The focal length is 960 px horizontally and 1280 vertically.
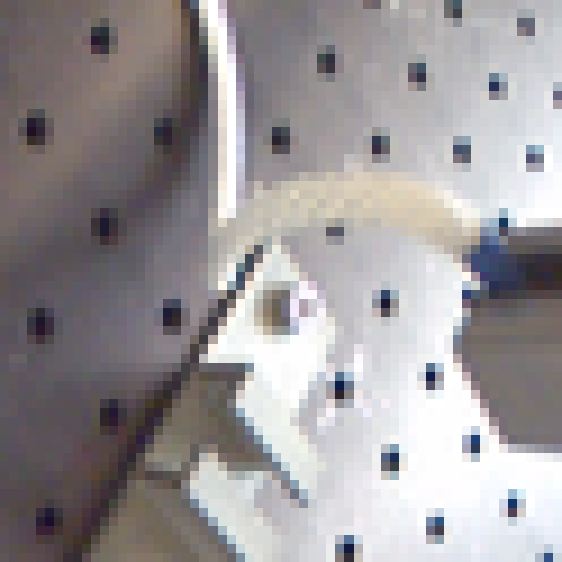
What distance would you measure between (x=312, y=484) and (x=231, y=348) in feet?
0.116

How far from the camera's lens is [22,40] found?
216 millimetres

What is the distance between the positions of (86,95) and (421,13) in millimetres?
113

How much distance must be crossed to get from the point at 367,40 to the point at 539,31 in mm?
79

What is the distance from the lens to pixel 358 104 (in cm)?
27.2

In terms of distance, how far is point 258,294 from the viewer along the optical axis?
0.246 meters

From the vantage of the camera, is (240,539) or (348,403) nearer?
(240,539)

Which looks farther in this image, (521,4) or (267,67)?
(521,4)

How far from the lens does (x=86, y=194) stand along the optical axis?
0.736 ft

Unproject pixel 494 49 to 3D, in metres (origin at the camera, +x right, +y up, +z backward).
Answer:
(0.070, 0.057, -0.306)

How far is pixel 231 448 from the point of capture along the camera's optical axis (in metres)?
0.233

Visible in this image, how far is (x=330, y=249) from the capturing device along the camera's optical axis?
0.265 m

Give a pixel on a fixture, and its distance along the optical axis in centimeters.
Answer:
(231, 484), 21.3 centimeters

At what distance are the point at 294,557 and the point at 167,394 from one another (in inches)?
2.02

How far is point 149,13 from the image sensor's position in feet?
0.772

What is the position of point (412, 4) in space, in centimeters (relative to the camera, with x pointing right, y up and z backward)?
(4.0, 6.4, -28.5)

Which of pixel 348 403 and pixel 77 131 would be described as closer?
pixel 77 131

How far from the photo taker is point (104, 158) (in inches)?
8.94
